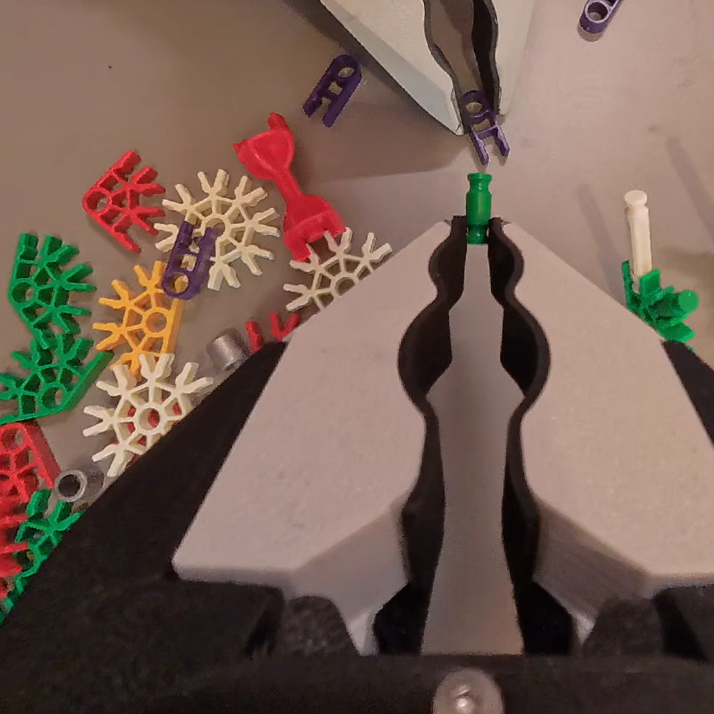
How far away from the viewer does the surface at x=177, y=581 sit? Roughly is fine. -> 7cm
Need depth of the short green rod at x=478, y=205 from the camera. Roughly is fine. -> 14cm
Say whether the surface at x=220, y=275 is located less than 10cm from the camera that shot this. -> no
